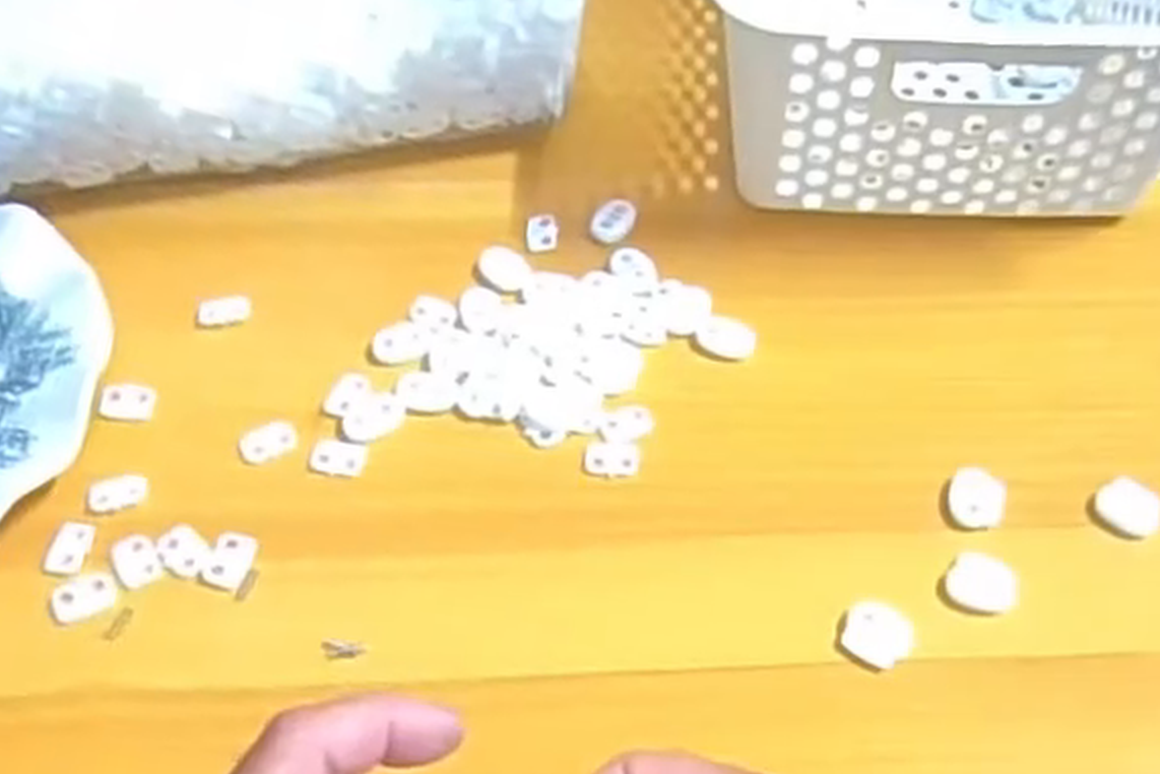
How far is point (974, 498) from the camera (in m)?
0.457
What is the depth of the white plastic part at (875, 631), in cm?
43.0
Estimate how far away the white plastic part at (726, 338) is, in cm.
50.3
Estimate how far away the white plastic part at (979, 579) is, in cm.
44.2
